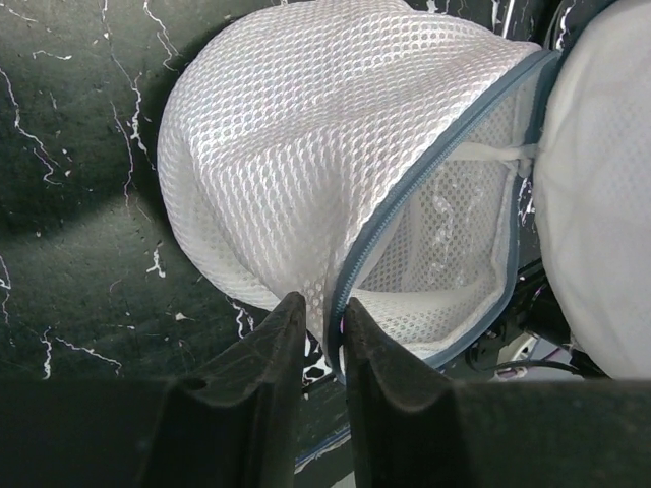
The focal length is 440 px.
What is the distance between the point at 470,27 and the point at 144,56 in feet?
0.441

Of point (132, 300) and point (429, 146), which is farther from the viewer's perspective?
point (132, 300)

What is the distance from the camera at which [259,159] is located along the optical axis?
15.1 centimetres

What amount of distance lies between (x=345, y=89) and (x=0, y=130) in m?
0.134

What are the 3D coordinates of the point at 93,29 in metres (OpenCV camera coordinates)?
(-0.093, -0.086, 0.176)

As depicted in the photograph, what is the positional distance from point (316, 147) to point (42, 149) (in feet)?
0.394

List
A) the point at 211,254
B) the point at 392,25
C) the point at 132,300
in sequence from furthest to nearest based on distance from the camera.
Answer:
1. the point at 132,300
2. the point at 211,254
3. the point at 392,25

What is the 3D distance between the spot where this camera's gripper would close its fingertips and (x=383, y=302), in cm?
4.0

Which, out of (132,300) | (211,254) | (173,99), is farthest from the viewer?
(132,300)

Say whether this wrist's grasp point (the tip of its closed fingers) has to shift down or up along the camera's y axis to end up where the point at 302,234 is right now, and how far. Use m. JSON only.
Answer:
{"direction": "up", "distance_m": 0.022}

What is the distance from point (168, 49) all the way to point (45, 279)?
116 millimetres

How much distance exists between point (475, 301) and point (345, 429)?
0.747ft

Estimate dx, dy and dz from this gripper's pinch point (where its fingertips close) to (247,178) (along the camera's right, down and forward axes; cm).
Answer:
(-2.6, -4.2, 0.3)

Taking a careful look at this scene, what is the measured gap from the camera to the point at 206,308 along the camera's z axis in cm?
25.1

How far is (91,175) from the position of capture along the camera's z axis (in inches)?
7.62

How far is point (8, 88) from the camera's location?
167mm

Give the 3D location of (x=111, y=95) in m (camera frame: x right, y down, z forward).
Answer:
(-0.091, -0.064, 0.187)

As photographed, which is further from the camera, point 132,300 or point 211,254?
point 132,300

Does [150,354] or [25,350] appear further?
[150,354]

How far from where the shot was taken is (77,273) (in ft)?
0.669

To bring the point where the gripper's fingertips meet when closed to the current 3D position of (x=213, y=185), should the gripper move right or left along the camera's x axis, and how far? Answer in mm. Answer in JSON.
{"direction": "left", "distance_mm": 40}

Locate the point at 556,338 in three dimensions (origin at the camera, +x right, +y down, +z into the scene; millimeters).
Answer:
(245, 100, 459)

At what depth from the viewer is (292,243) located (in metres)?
0.145

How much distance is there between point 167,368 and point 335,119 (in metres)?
0.179

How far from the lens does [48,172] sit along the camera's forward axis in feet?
0.602

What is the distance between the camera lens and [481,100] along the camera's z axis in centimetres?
12.8

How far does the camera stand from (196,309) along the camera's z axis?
0.811 feet
